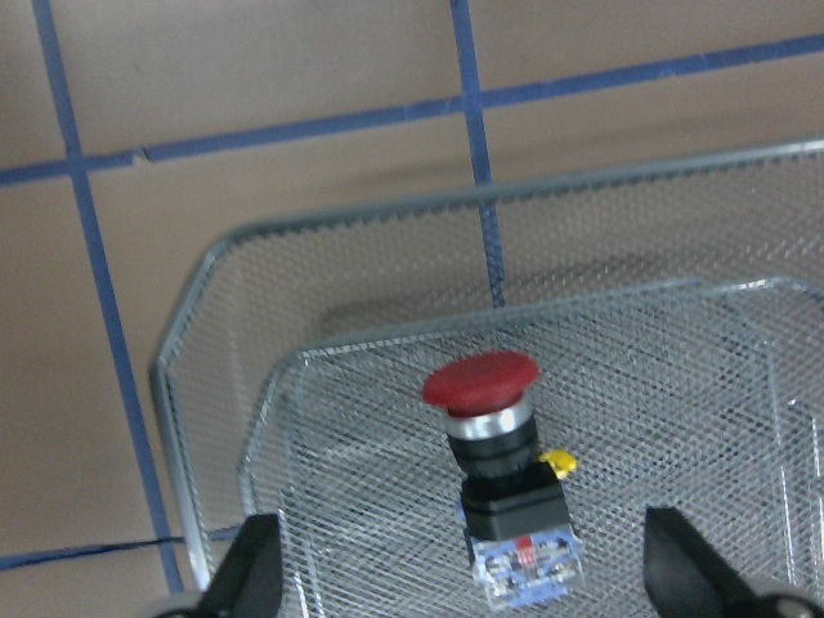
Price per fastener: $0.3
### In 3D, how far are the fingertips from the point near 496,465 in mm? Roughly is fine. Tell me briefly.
Around 127 millimetres, I'd say.

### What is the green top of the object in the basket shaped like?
The top is red, not green, and rounded.

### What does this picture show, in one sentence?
It shows a wire mesh container holding a small red, black and pale object, seen from above between two dark gripper tips.

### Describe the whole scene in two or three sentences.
A metal mesh basket sits on a tan tiled surface with blue lines between the tiles. Inside it is an upright-looking object with a red top, a black middle and a pale, patterned block-like end, with a small yellow piece beside it. Dark gripper tips show at the bottom corners of the view.

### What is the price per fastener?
The price per fastener is $0.3.

